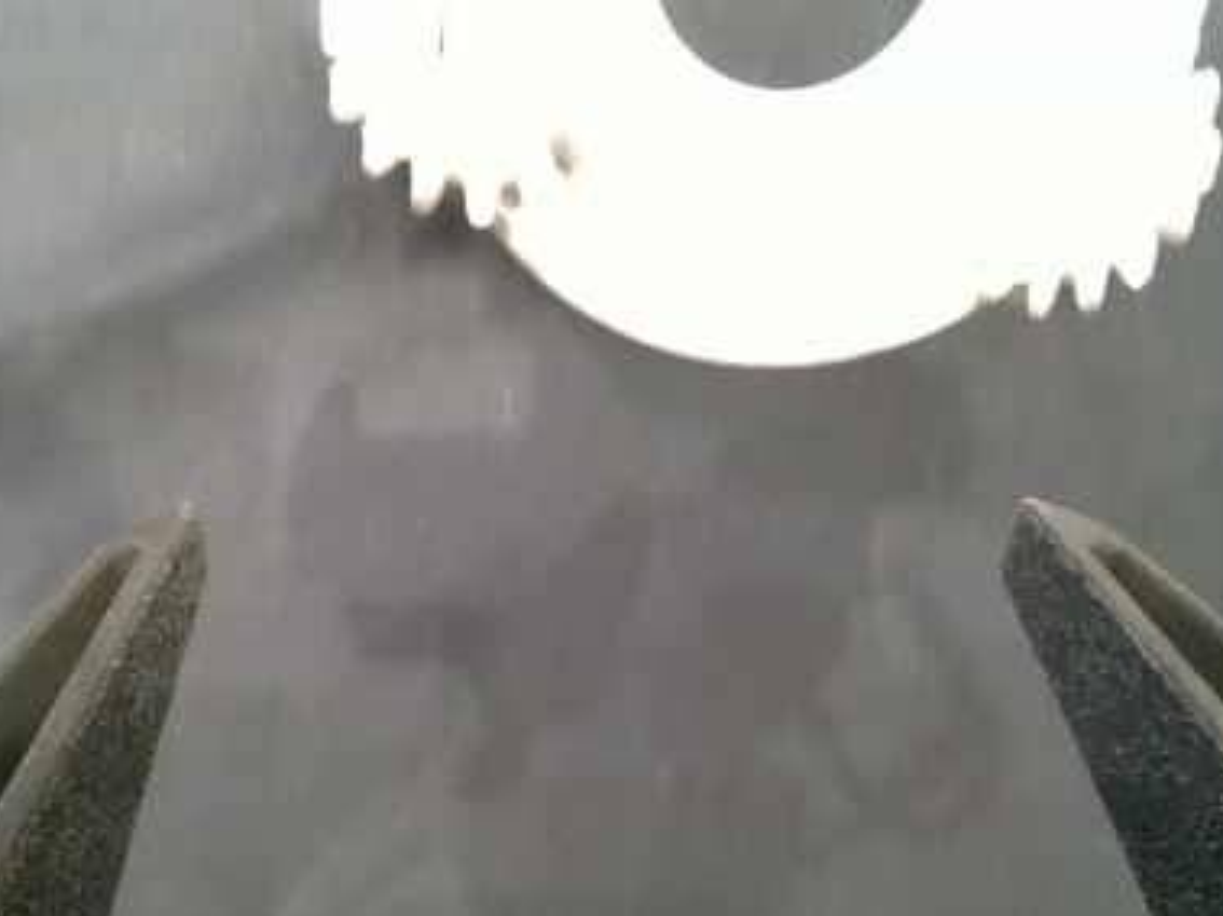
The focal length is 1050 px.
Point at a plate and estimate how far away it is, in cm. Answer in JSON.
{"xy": [755, 276], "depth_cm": 19.5}
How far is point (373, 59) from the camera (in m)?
0.16
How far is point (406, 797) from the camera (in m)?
0.26
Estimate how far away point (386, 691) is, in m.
0.25
